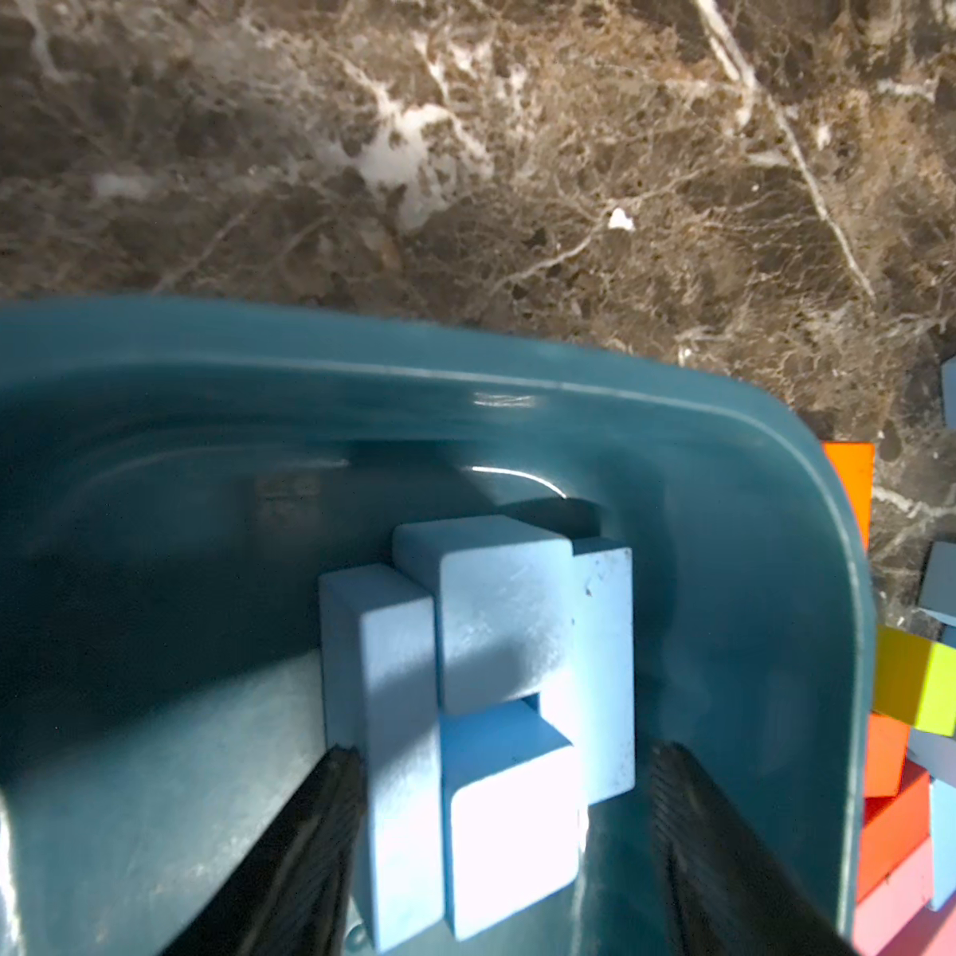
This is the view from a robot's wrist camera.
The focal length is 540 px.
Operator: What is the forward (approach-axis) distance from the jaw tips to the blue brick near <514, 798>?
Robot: 0.005 m
